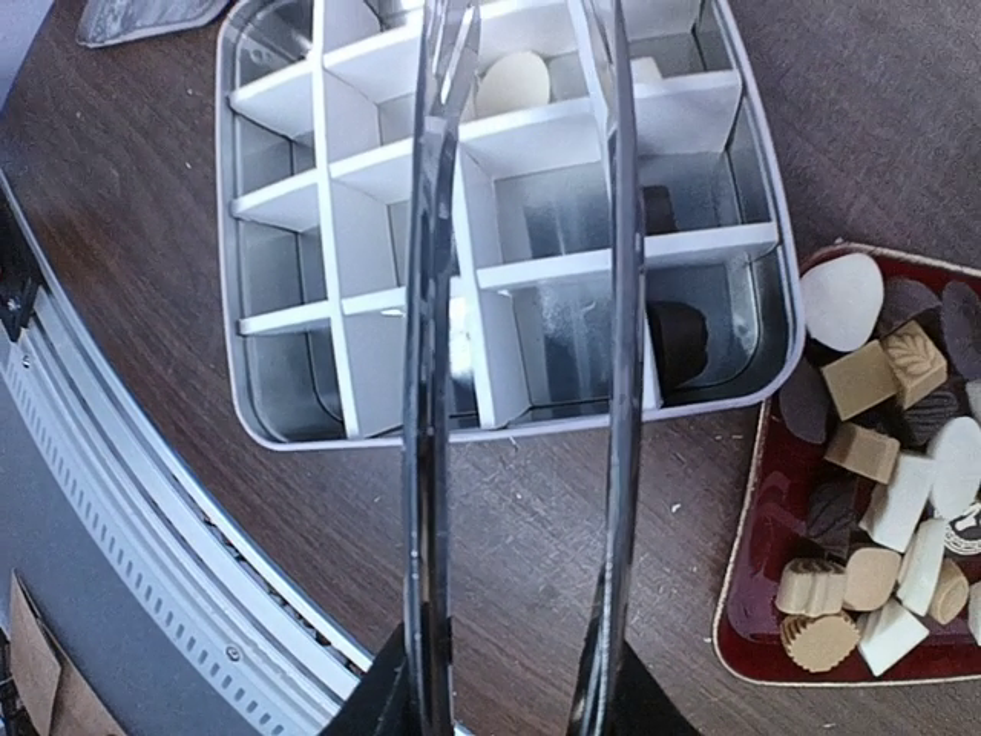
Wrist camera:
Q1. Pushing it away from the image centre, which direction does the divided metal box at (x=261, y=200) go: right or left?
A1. left

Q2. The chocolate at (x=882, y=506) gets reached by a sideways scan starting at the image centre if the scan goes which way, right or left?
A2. right

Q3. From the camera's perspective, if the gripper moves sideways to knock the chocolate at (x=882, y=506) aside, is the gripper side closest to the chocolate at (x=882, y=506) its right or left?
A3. right

